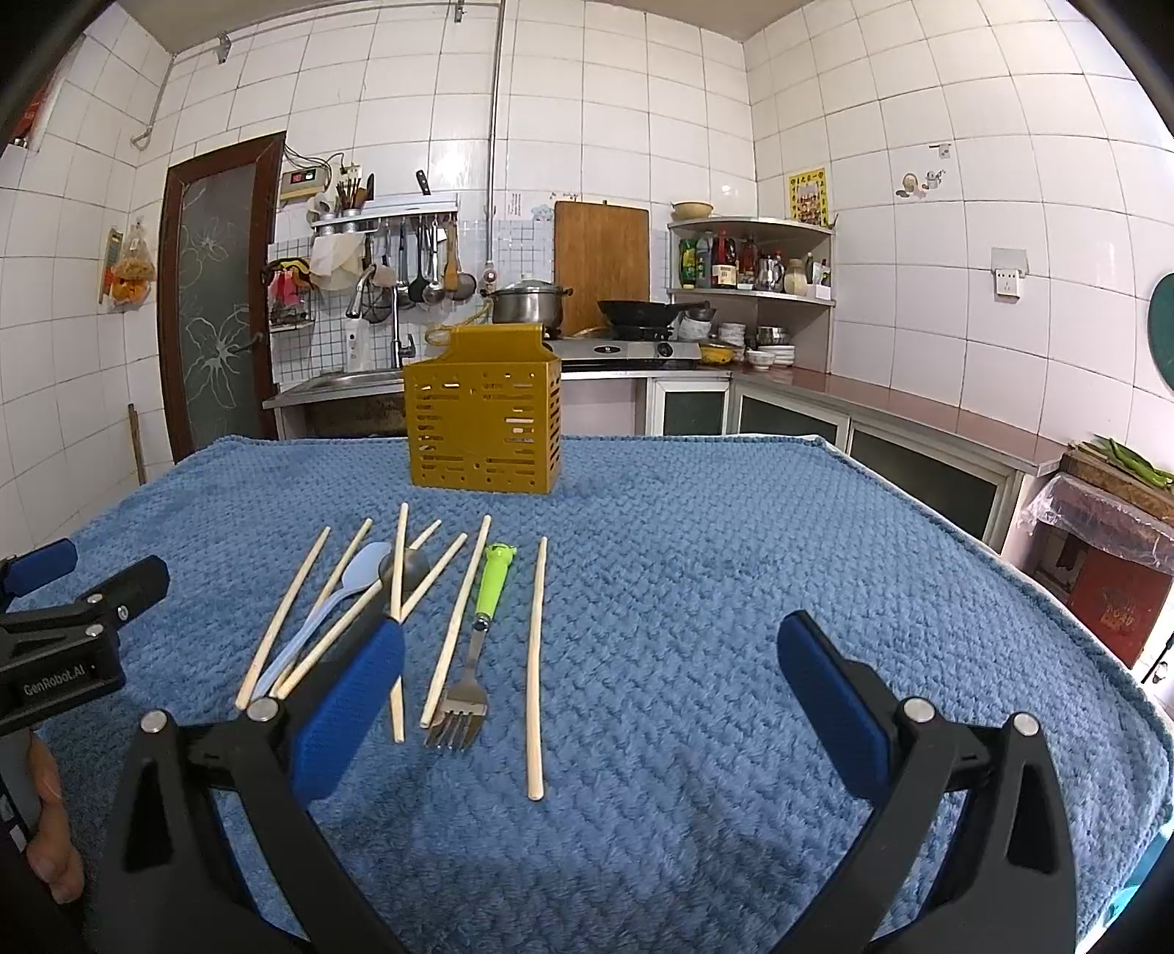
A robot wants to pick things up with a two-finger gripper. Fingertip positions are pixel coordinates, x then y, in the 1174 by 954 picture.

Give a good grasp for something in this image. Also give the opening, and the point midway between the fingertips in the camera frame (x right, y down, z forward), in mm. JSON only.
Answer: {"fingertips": [[466, 584], [518, 589]], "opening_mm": 37, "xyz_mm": [-64, 70, 292]}

